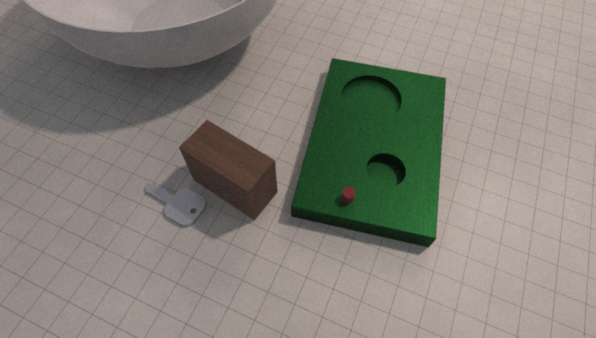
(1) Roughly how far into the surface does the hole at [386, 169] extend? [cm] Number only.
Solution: 0.8
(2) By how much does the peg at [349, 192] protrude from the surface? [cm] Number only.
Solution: 0.8
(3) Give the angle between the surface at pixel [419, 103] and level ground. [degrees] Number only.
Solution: 0
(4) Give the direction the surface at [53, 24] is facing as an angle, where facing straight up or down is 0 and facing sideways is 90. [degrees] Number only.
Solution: 87
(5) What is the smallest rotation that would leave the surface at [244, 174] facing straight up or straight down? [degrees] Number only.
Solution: 0
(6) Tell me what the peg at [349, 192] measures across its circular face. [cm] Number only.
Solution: 0.8
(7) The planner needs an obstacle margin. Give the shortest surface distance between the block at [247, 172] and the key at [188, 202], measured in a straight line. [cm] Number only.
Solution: 0.7
